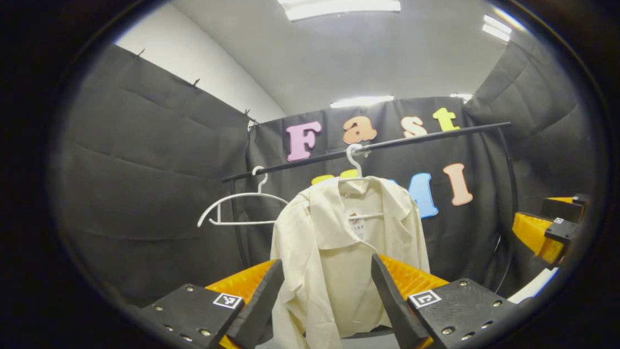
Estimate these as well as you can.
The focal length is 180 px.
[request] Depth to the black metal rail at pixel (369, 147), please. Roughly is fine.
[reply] Close to 18 inches.
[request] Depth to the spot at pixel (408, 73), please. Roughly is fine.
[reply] Close to 76 inches.
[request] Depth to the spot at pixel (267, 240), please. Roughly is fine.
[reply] Close to 44 inches.
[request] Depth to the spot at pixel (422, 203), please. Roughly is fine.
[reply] Close to 34 inches.
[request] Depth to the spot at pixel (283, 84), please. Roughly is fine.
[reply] Close to 106 inches.
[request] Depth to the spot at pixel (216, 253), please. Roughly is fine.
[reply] Close to 35 inches.
